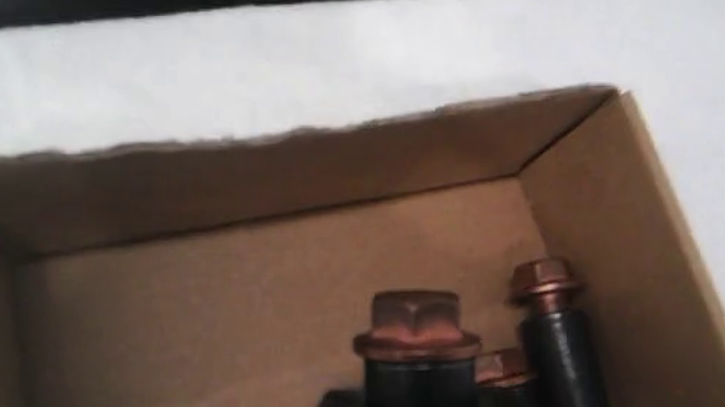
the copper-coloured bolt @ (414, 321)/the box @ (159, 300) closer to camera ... the copper-coloured bolt
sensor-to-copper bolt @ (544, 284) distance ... 7.4 inches
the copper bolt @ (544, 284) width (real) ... 0.7 inches
